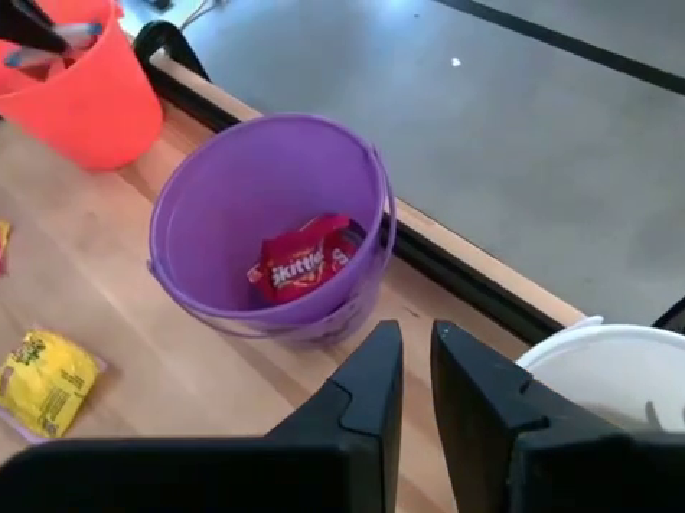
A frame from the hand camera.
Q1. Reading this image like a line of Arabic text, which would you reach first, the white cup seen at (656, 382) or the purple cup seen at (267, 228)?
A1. the white cup

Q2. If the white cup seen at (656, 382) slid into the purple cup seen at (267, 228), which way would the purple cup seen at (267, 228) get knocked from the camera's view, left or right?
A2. left

